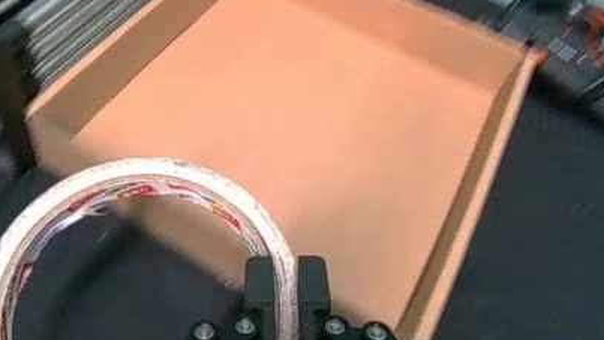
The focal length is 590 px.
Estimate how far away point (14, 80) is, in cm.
25.6
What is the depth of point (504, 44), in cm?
34.7
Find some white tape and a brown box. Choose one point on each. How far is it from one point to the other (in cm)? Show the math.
White tape: pixel (86, 192), depth ≈ 18.9 cm
Brown box: pixel (352, 102), depth ≈ 35.3 cm
Gap across the image ≈ 11.3 cm
Depth gap = 35.3 - 18.9 = 16.4 cm
Total distance = √(gap across the image² + depth gap²) = √(11.3² + 16.4²) = 19.9 cm
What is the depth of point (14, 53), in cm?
25.6
